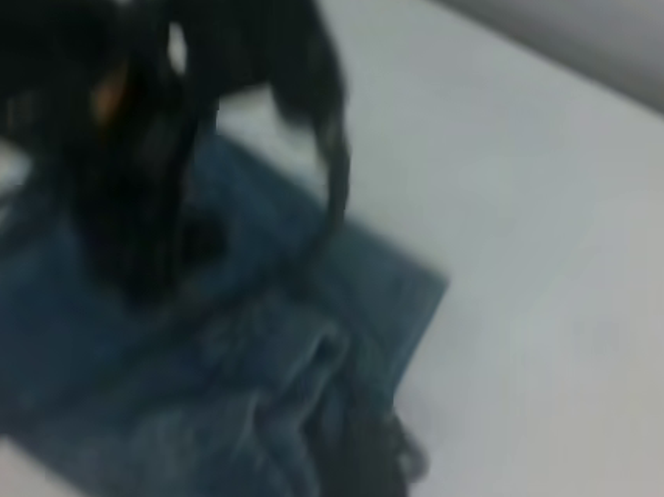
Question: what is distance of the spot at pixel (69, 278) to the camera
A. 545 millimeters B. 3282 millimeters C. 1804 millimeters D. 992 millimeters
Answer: A

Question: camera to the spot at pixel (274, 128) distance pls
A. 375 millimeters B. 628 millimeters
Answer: B

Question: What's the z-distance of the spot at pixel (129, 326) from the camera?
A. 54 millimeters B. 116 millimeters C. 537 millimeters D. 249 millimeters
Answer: C

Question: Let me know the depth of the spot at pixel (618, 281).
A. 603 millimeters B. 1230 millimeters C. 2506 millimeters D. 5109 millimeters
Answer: A

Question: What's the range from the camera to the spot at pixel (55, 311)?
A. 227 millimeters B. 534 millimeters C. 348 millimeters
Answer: B

